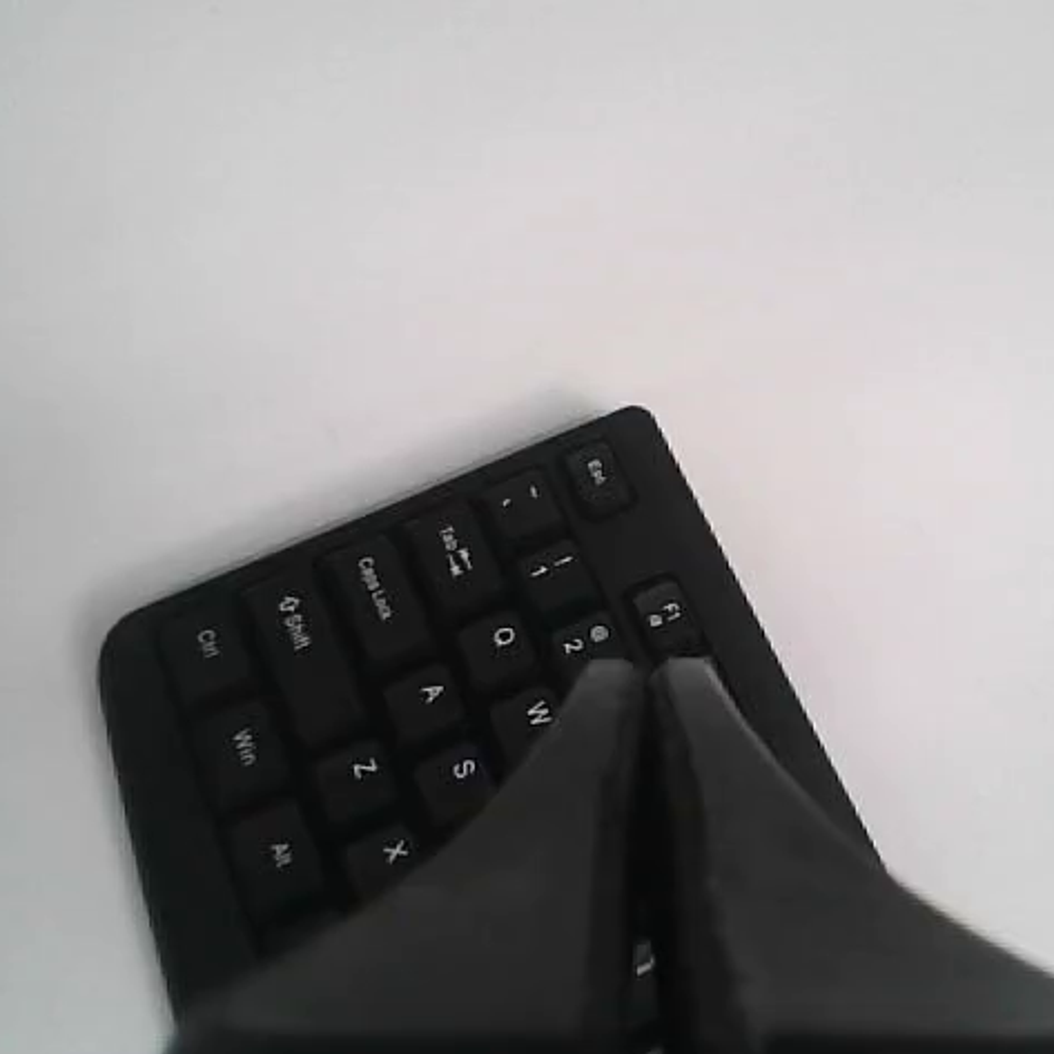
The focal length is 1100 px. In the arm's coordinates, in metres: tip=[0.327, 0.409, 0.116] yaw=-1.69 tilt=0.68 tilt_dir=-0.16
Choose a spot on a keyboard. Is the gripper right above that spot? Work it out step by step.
Keyboard: pixel (317, 711)
Going straight down, the gripper lands at: (600, 832)
Gap right in the image ≈ -0.062 m
Gap up in the image ≈ 0.024 m
Image right, in the arm's axes = (cos(yaw), sin(yaw)) = (cos(-1.69), sin(-1.69)) = (-0.119, -0.993)
Image up, in the arm's axes = (-sin(yaw), cos(yaw)) = (0.993, -0.119)
Move = gap right × image right + gap up × image up = -0.062 × (-0.119, -0.993) + 0.024 × (0.993, -0.119) = (0.031, 0.059) m
Goal = tip + move = (0.327, 0.409) + (0.031, 0.059) = (0.358, 0.468) m
Distance to move = √(0.031² + 0.059²) = 0.067 m
Lined up (within 0.02 m)? 0.067 ≥ 0.02, so no
